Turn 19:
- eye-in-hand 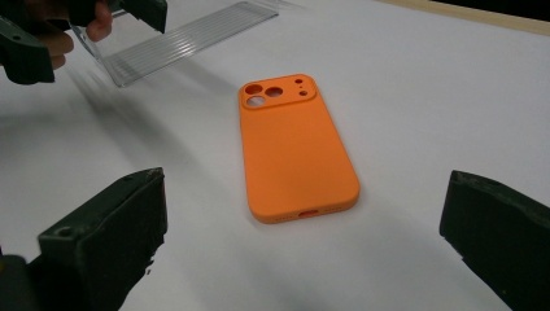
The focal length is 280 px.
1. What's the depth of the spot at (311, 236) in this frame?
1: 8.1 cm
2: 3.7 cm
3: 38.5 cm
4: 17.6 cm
4: 17.6 cm
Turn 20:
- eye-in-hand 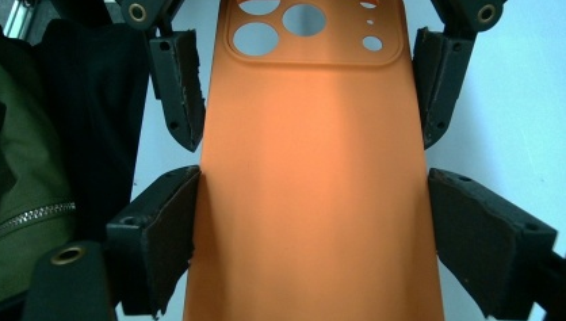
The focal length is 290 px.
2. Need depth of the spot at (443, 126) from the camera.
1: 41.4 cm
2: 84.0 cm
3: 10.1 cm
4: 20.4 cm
3: 10.1 cm
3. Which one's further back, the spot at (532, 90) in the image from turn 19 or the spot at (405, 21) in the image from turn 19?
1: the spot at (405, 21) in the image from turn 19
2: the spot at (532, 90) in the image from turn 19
1: the spot at (405, 21) in the image from turn 19
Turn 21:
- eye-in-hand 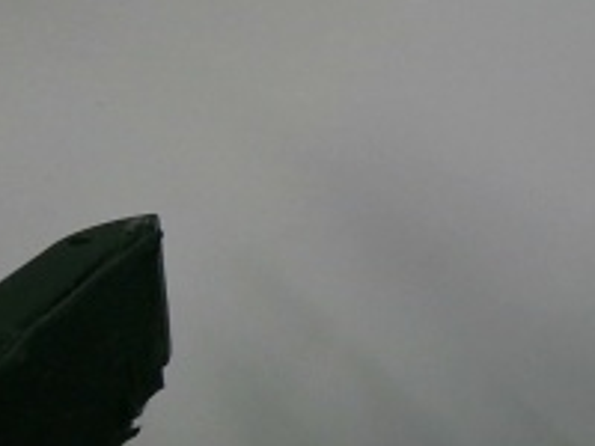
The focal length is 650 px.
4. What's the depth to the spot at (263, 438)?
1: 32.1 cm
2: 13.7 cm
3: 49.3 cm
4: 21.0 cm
2: 13.7 cm
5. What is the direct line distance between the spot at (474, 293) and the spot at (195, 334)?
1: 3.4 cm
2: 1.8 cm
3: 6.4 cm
3: 6.4 cm
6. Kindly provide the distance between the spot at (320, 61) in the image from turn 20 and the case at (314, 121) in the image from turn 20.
2.0 cm
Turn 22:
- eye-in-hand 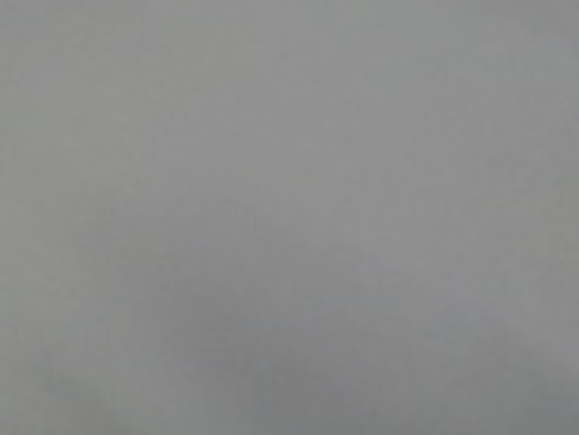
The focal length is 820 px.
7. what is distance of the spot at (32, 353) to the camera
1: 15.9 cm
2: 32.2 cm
1: 15.9 cm
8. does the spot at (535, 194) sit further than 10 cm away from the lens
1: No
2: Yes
2: Yes
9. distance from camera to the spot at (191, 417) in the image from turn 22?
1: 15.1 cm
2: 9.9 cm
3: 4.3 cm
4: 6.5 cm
1: 15.1 cm
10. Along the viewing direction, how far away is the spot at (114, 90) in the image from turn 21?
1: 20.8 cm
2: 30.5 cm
1: 20.8 cm
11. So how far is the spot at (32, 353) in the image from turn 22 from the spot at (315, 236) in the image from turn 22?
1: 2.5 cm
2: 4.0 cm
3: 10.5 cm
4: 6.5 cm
4: 6.5 cm
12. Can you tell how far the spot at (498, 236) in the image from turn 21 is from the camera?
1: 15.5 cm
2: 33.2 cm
1: 15.5 cm
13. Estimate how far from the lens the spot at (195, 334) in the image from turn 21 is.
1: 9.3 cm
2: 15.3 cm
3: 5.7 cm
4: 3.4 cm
2: 15.3 cm
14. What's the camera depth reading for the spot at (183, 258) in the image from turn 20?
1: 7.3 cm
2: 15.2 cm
1: 7.3 cm
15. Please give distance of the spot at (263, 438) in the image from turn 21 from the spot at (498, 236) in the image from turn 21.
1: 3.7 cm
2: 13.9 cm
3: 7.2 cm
3: 7.2 cm
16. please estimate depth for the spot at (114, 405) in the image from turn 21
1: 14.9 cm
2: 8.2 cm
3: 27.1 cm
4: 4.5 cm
2: 8.2 cm
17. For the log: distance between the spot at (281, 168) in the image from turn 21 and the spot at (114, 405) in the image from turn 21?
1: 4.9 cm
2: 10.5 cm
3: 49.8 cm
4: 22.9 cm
2: 10.5 cm
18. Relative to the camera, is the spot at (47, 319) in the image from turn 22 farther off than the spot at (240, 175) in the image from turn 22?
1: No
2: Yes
1: No
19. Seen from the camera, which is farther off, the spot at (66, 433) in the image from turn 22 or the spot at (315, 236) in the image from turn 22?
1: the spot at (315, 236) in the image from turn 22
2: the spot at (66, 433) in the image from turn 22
1: the spot at (315, 236) in the image from turn 22
